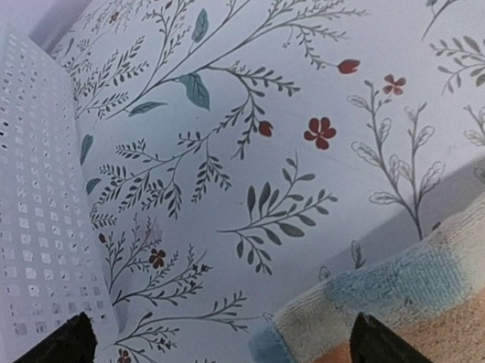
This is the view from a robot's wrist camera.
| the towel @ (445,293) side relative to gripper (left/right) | right |
